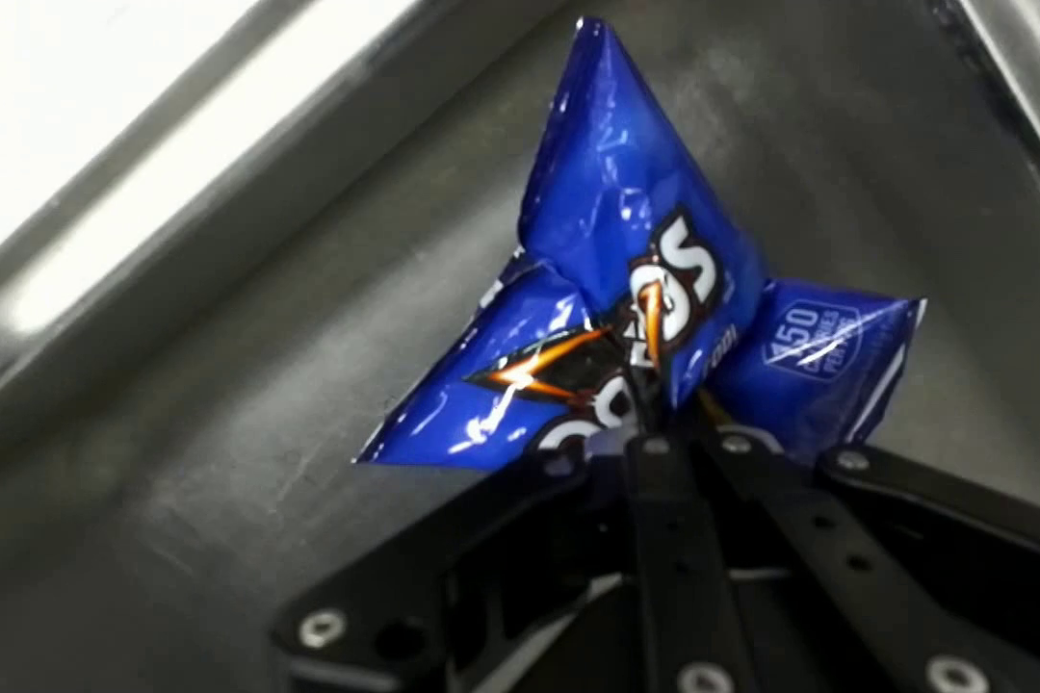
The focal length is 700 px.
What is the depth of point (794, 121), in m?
0.265
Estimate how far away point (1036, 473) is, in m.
0.308
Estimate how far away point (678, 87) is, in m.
0.270
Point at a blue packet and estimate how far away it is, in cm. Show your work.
Position in the image: (623, 222)
Edge pixels: (551, 265), (697, 168)
Size in the image = sqrt((697 - 551)^2 + (265 - 168)^2) = 175 px
Physical size ≈ 3.8 cm
Distance = focal length * physical size / size in the image = 700 * 3.8 / 175 = 15.2 cm
